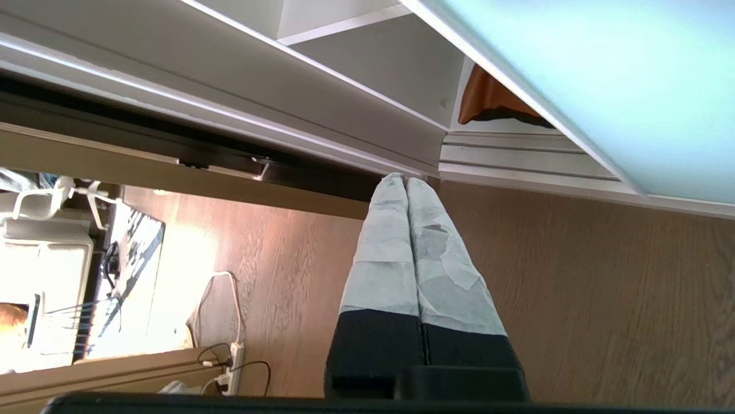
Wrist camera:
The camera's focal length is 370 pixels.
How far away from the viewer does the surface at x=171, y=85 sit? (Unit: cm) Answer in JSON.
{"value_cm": 47.4}
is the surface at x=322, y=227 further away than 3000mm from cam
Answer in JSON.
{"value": false}
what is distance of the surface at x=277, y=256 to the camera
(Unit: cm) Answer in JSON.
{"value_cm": 142.1}
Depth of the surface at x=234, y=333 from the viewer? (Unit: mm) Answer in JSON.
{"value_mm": 1579}
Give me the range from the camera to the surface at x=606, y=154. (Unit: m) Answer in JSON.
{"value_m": 0.407}
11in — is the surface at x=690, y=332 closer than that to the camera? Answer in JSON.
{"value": false}
